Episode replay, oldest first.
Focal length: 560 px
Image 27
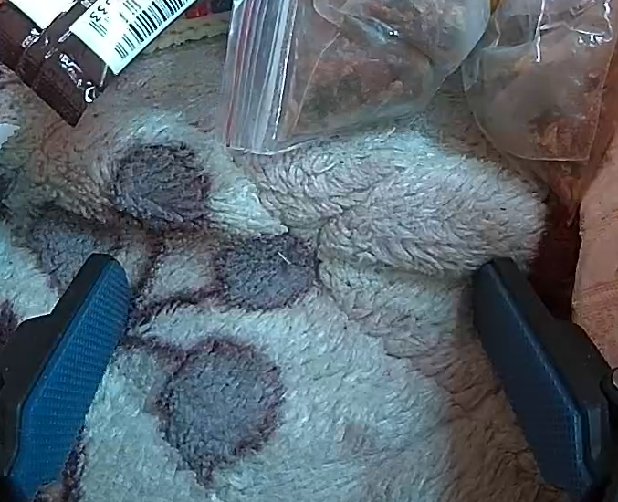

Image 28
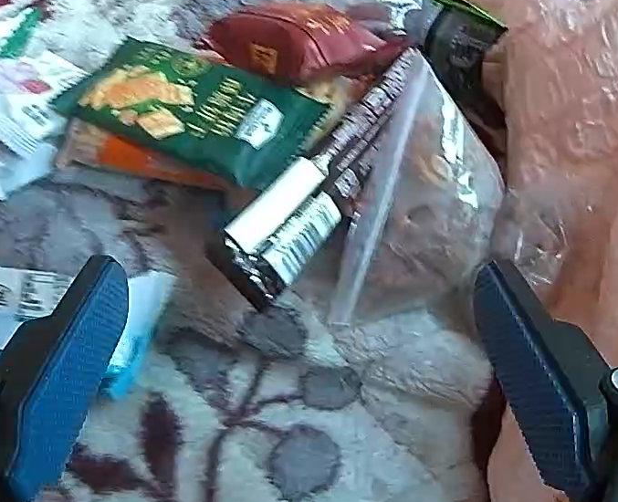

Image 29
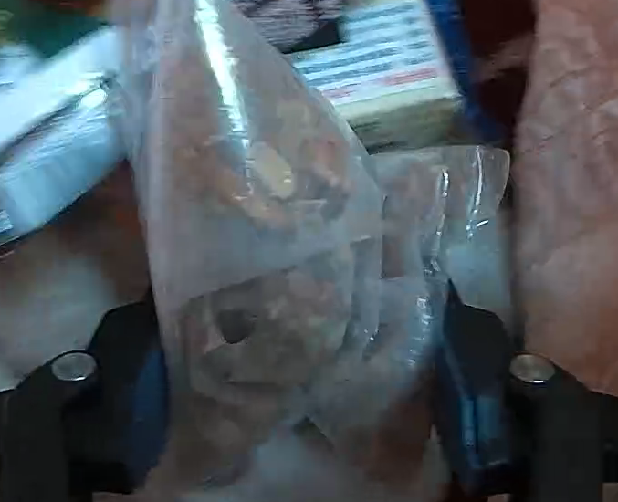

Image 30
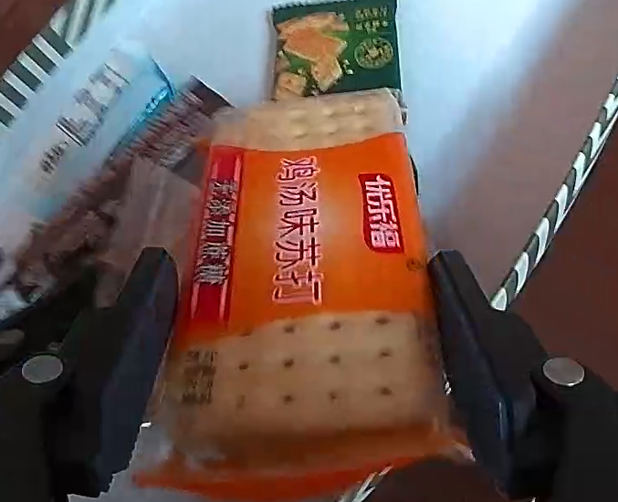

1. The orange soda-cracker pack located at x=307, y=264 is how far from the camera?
0.117 metres
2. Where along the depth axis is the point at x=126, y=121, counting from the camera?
0.210 metres
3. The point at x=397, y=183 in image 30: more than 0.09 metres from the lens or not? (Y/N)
Y
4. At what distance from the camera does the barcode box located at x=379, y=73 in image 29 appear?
0.127 metres
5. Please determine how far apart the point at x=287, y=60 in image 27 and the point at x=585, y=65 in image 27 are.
0.064 metres
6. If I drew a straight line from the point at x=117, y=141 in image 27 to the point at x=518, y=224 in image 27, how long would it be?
0.090 metres
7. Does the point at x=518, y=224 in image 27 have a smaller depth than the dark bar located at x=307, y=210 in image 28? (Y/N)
Y
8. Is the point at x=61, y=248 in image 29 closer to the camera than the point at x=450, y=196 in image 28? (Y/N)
Y
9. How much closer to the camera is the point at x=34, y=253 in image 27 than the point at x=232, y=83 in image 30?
0.101 metres
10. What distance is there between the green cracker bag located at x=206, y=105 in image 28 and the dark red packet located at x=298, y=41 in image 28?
0.040 metres
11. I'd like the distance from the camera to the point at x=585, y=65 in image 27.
0.105 metres
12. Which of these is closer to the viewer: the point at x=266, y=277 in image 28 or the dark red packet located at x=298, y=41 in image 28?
the point at x=266, y=277 in image 28
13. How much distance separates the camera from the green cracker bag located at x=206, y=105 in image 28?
0.194 metres
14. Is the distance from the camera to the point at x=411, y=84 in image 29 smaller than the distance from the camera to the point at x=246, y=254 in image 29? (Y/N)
N
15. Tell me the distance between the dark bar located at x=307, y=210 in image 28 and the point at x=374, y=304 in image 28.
0.045 metres
